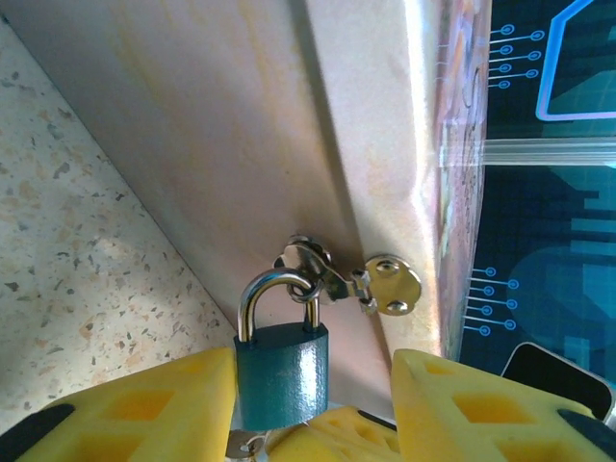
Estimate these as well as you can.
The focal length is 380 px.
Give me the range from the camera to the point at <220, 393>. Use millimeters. 80 mm
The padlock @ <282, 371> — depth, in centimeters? 9.2 cm
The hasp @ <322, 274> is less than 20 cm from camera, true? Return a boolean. true
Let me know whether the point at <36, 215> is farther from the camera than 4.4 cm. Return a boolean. true
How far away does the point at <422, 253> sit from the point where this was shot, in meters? 0.080 m
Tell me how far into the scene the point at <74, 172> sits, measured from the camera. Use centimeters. 9.6 cm
